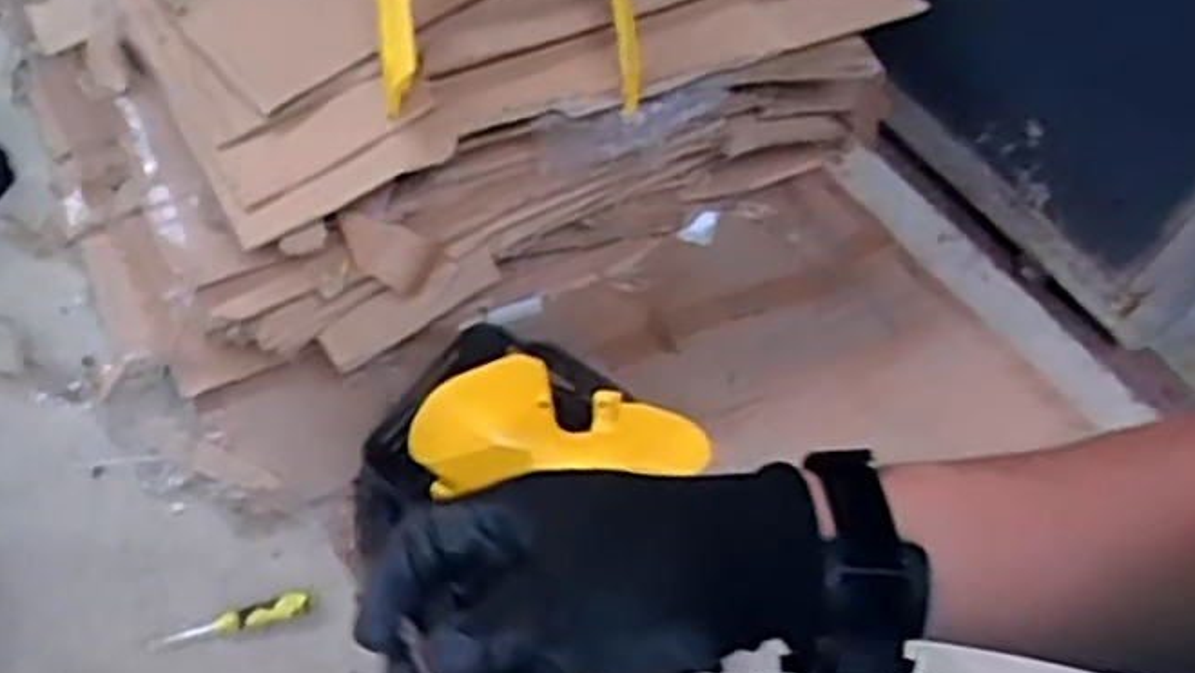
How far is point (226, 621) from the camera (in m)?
1.34
